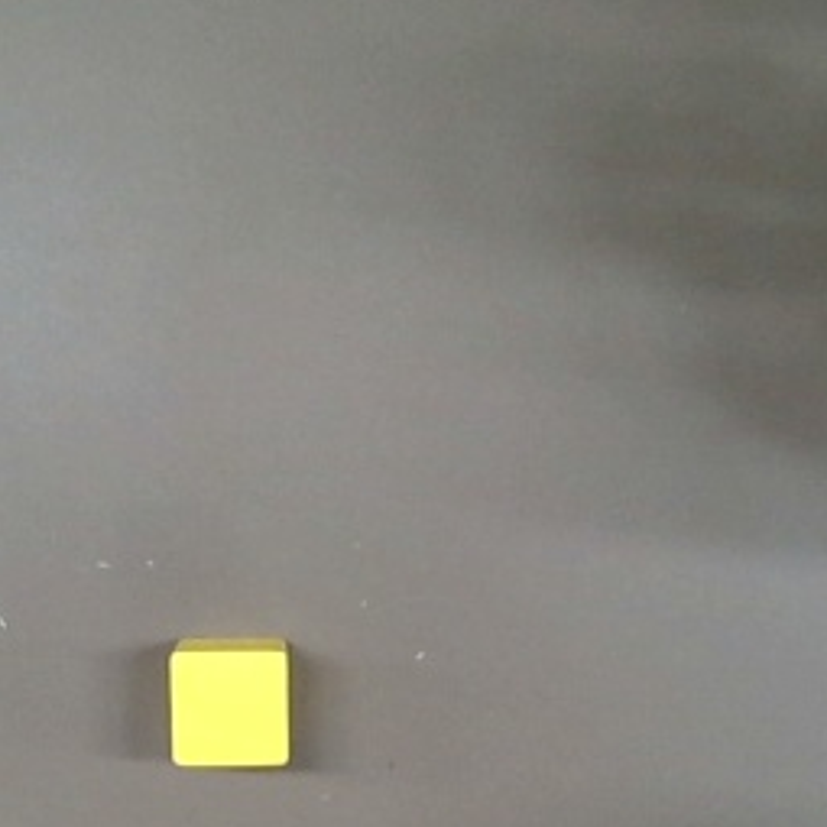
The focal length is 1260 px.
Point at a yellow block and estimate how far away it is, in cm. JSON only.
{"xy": [231, 682], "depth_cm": 53.5}
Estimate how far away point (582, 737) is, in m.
0.584
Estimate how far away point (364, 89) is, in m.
0.552
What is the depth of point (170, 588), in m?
0.578
